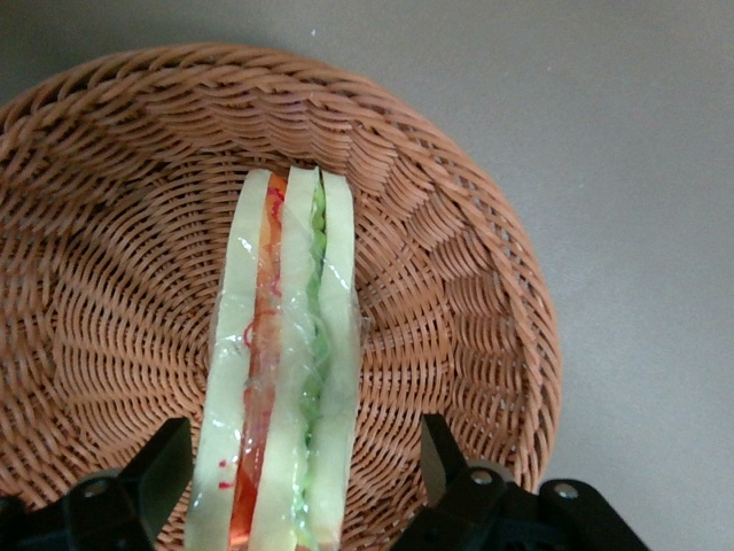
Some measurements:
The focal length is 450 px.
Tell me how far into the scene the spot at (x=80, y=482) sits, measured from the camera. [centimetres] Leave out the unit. 10.9
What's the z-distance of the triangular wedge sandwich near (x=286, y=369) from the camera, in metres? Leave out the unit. 0.145
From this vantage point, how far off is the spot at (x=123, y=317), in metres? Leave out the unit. 0.228
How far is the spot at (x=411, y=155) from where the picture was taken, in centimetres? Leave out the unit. 17.4
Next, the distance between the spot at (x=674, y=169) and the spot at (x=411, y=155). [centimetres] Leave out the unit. 15.1
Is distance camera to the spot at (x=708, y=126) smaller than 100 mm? No
